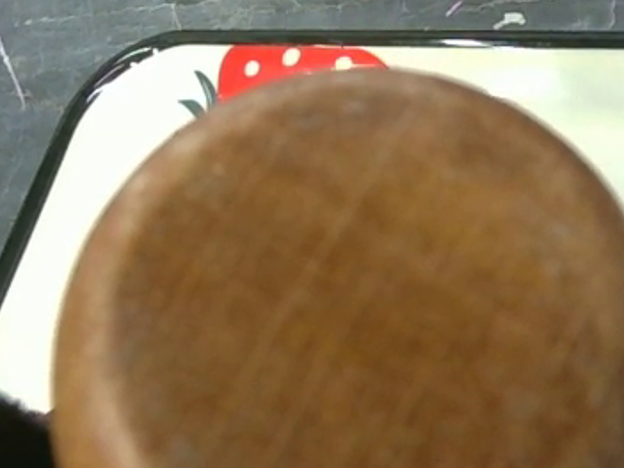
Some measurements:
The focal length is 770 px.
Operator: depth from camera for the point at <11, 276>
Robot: 29 cm.
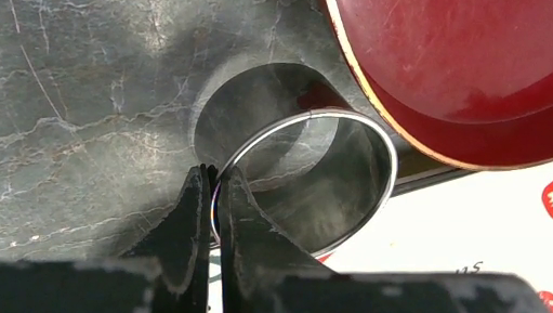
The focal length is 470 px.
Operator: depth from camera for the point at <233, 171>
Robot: 13 cm.
